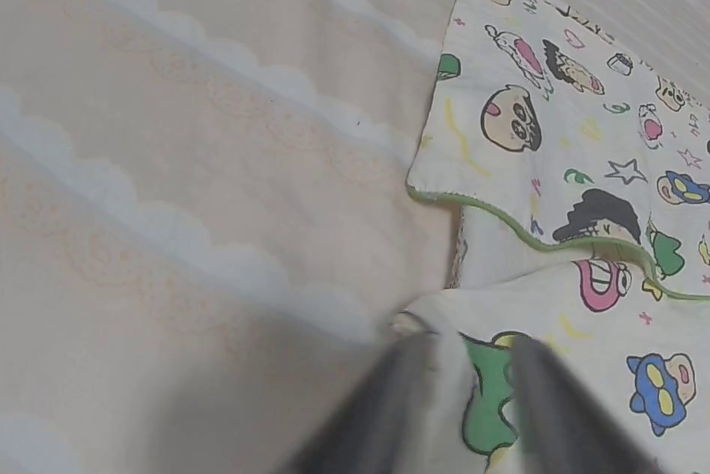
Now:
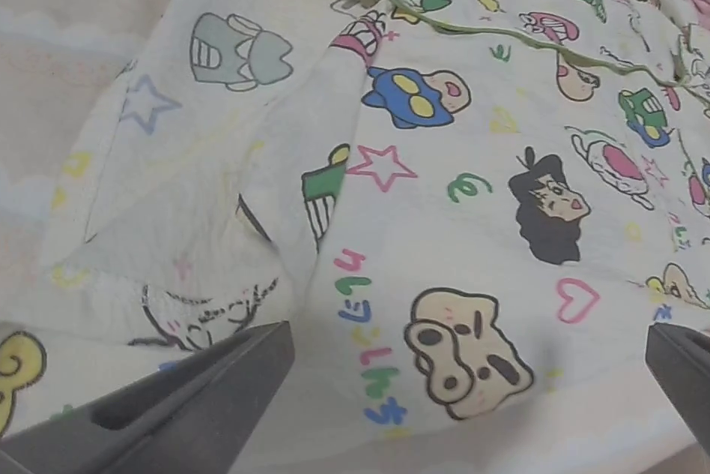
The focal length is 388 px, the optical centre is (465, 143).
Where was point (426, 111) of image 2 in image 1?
[669, 407]
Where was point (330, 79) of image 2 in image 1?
[611, 392]
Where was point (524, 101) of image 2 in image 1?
out of view
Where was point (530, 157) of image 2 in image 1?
out of view
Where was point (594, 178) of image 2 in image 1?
out of view
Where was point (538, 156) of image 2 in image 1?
out of view
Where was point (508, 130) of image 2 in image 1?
out of view
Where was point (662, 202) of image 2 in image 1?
out of view
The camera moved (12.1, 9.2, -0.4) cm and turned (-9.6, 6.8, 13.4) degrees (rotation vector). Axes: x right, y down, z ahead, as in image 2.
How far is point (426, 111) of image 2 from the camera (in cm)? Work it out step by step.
In image 1: (669, 407)
Lens distortion: too large to triangulate
Depth: about 18.4 cm
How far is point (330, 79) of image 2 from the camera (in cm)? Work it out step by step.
In image 1: (611, 392)
Lens distortion: too large to triangulate
Depth: about 16.4 cm
